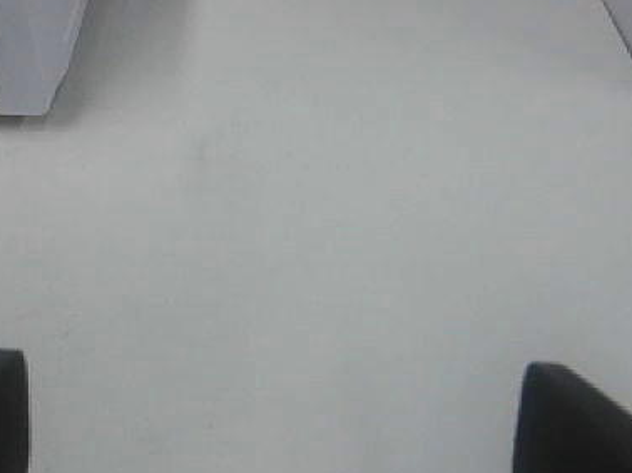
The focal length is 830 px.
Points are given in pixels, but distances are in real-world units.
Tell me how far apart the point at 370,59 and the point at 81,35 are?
0.683 feet

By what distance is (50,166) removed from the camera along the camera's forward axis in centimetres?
50.4

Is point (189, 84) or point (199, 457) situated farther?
point (189, 84)

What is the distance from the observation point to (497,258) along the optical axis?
1.546 ft

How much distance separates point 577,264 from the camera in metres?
0.470

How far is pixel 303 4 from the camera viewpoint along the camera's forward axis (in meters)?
0.631

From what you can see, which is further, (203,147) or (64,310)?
(203,147)

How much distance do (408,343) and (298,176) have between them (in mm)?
132

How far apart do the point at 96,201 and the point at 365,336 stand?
17.9 cm

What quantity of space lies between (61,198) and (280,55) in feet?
0.630

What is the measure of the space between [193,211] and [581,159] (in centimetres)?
24.3

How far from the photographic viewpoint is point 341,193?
499 mm

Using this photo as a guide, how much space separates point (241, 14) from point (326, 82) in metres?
0.101

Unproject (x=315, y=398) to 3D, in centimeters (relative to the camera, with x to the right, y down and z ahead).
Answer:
(-0.1, 7.8, 40.6)

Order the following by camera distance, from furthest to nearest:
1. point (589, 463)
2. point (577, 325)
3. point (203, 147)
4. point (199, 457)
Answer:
point (203, 147) > point (577, 325) > point (199, 457) > point (589, 463)

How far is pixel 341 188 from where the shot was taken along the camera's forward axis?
1.647 feet

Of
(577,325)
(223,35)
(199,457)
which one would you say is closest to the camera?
(199,457)

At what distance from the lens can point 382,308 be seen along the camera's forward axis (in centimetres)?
44.4

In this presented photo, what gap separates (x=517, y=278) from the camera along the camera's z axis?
0.462 m

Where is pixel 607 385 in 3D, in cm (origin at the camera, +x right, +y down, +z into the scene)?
(14.2, 7.2, 42.0)

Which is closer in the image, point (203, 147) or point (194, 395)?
point (194, 395)

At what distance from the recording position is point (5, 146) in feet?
1.688

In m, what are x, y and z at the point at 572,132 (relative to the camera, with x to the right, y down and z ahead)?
(0.165, -0.067, 0.545)
